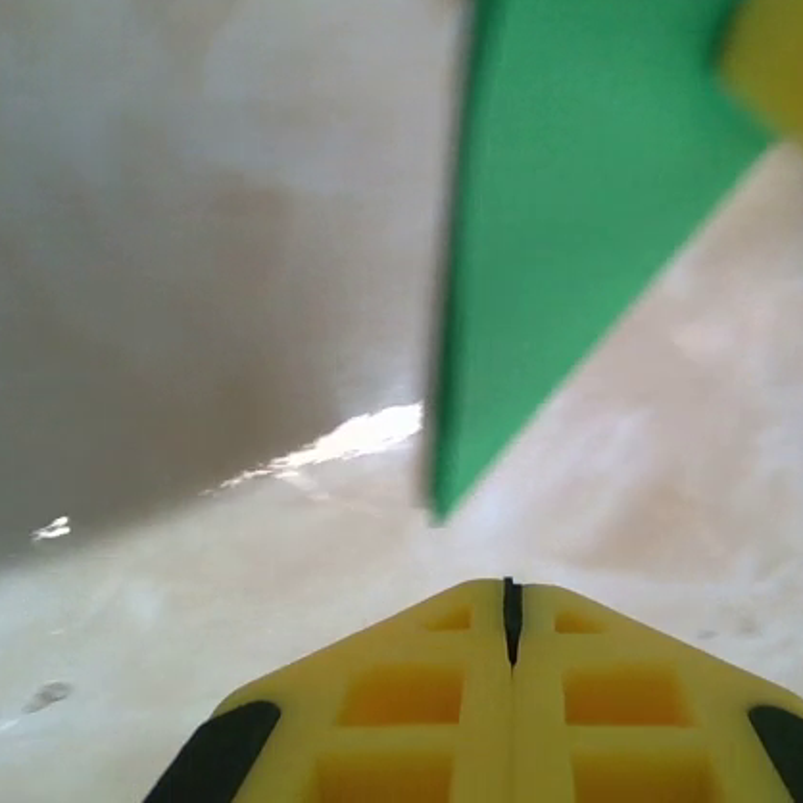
Prompt: Is the green paper at <604, 139> on the left or right of the gripper as seen in the photo? Reply in plain English.
Response: To line up with the green paper at <604, 139>, the gripper must shift right.

Prompt: In gripper-forward terms, how far away is the green paper at <604, 139> from the tips? Reply in plain English.
Response: Depth-wise, along the approach, the green paper at <604, 139> lies in front of the fingers by 54 mm.

